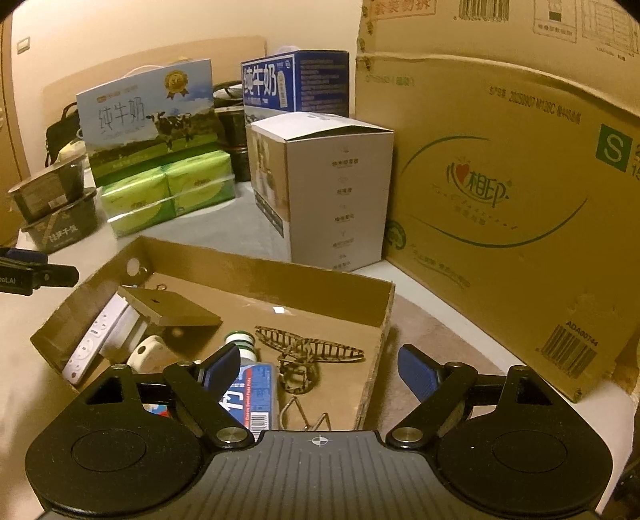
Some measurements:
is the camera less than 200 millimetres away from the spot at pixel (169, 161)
no
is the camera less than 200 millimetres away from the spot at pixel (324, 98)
no
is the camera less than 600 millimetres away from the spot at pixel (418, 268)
yes
